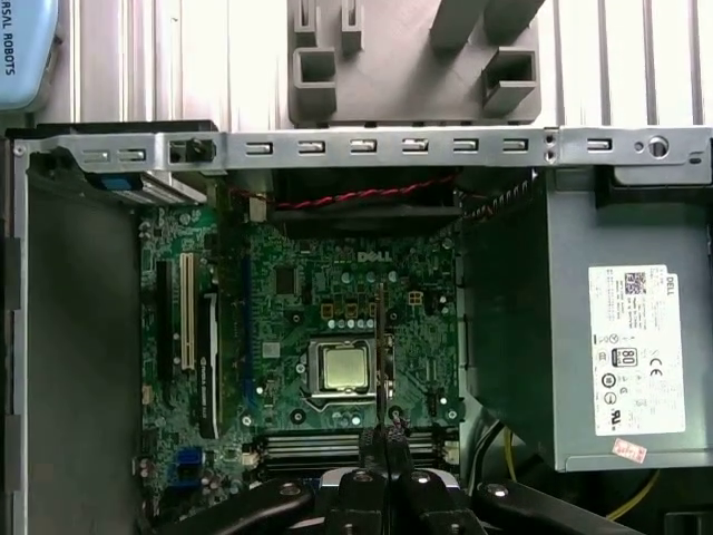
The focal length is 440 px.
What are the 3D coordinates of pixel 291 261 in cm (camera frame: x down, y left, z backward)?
(-1.0, 4.9, -34.3)

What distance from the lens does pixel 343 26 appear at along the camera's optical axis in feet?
1.093

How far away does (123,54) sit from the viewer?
358 mm

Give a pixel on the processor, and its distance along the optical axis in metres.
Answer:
(340, 368), 0.336 metres

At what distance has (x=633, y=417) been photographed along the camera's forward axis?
202 millimetres

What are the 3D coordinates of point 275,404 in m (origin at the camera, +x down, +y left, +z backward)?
(0.100, 0.061, -0.339)

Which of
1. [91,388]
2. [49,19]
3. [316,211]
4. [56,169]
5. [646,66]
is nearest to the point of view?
[316,211]

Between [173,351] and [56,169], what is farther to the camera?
[173,351]

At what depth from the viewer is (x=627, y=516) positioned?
0.296 m

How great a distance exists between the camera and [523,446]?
1.158 feet

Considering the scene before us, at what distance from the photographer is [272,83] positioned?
36.0cm

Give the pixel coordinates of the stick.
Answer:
[380, 333]

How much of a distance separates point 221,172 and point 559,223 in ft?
0.514

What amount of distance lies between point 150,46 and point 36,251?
0.219 metres

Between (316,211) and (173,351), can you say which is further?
(173,351)

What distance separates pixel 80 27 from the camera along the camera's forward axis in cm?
35.7

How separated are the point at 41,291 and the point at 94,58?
0.229 m

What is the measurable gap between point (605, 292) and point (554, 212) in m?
0.044

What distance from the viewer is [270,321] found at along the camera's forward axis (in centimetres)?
34.1
